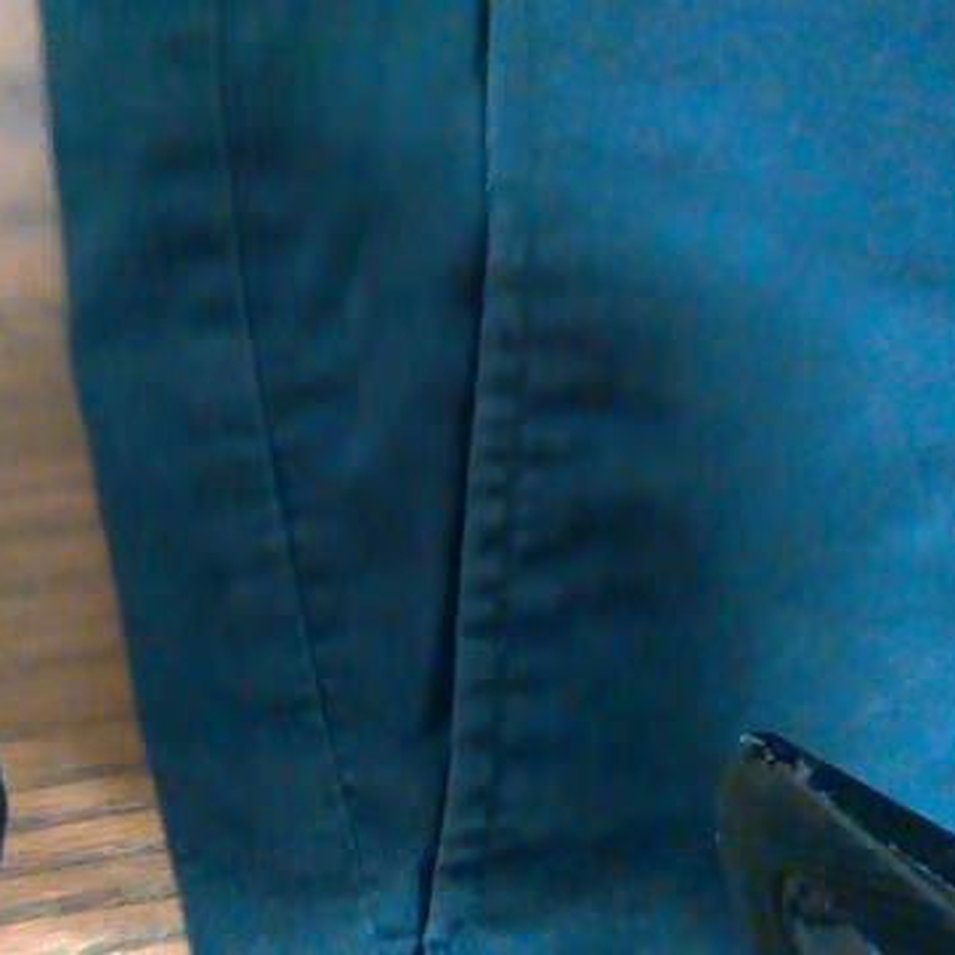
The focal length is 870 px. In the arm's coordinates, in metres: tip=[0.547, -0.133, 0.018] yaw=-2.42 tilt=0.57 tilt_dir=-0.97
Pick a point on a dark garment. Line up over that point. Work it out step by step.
Dark garment: pixel (637, 343)
Where the gripper would land: (343, 743)
Offset right in the picture ≈ 0.043 m
Offset up in the picture ≈ 0.058 m
Picture right, in the arm's axes = (cos(yaw), sin(yaw)) = (cos(-2.42), sin(-2.42)) = (-0.751, -0.661)
Picture up, in the arm's axes = (-sin(yaw), cos(yaw)) = (0.661, -0.751)
Move = offset right × picture right + offset up × picture up = 0.043 × (-0.751, -0.661) + 0.058 × (0.661, -0.751) = (0.006, -0.072) m
New position = tip + move = (0.547, -0.133) + (0.006, -0.072) = (0.553, -0.205) m
Distance to move = √(0.006² + (-0.072)²) = 0.072 m
Lined up before moving (within 0.02 m)? 0.072 ≥ 0.02, so no
